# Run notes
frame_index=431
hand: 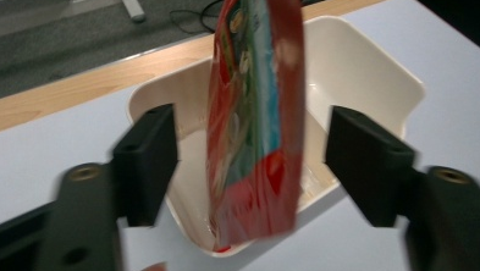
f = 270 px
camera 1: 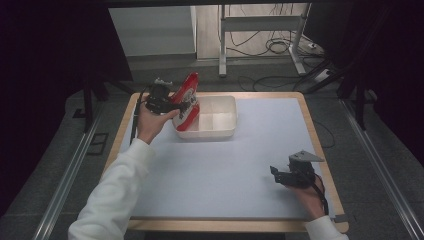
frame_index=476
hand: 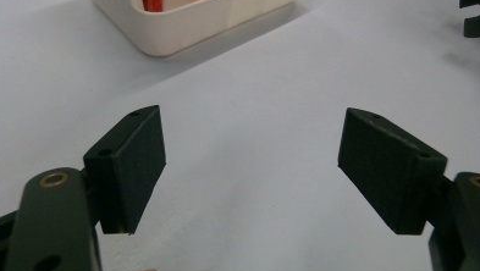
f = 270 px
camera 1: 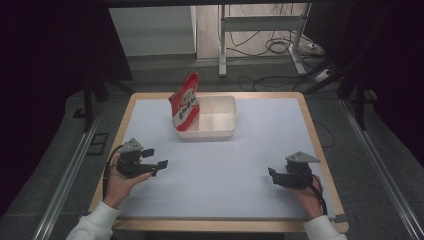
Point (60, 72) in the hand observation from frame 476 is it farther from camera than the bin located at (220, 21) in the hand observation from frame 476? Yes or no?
no
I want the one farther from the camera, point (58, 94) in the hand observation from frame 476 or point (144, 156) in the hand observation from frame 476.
The farther one is point (58, 94) in the hand observation from frame 476.
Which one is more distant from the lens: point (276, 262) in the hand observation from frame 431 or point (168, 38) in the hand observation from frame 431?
Farther: point (168, 38) in the hand observation from frame 431
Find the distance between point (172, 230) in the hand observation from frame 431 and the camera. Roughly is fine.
The camera is 0.25 m from point (172, 230) in the hand observation from frame 431.
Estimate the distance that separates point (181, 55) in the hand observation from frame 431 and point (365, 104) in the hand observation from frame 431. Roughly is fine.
Estimated: 0.25 m.
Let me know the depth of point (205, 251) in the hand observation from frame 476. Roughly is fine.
Maybe 0.16 m.
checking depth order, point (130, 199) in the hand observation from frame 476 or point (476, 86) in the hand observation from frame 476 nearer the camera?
Point (130, 199) in the hand observation from frame 476 is closest.
